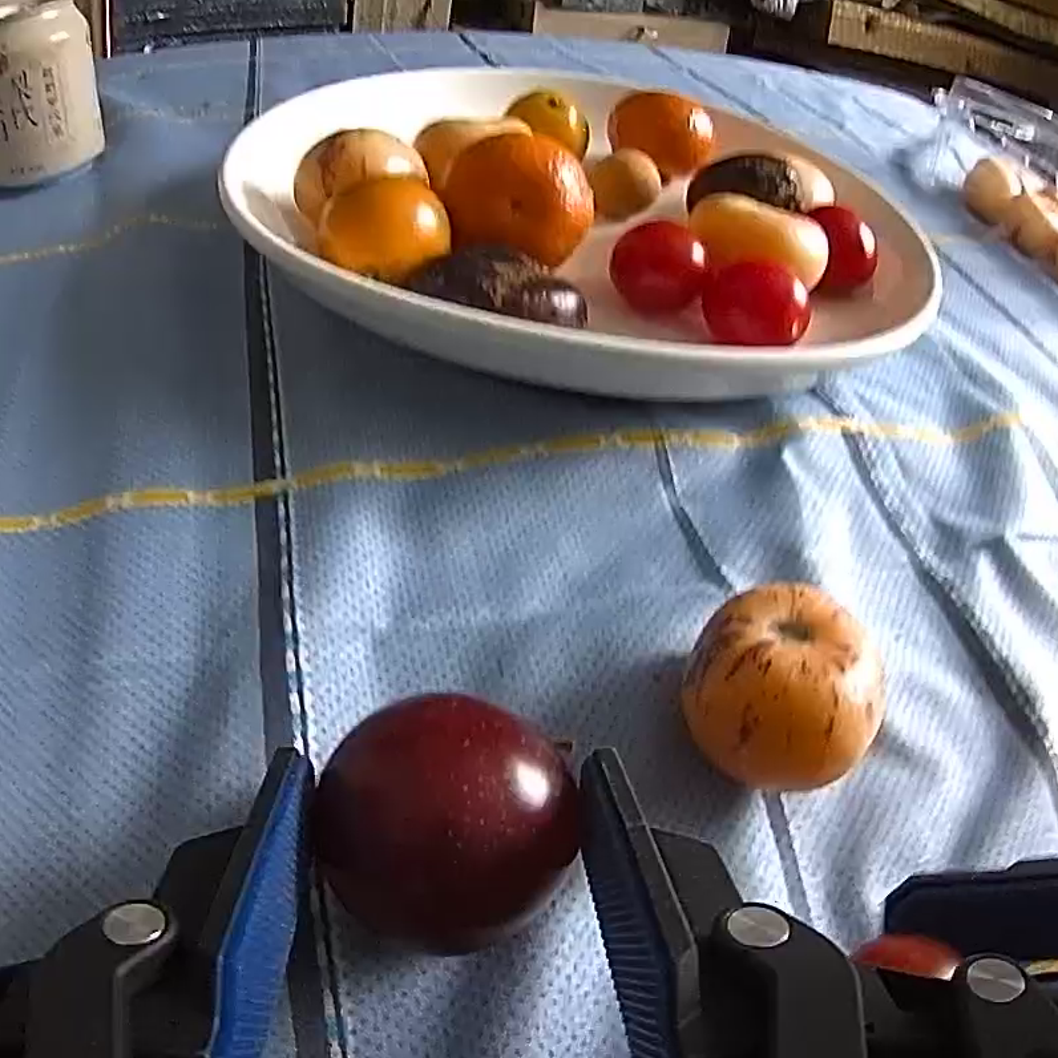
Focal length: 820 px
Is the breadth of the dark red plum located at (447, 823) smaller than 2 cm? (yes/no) no
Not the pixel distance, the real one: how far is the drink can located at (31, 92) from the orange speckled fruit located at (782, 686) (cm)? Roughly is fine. 37 cm
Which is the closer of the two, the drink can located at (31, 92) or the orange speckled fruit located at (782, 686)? the orange speckled fruit
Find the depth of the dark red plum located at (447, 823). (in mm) 105 mm
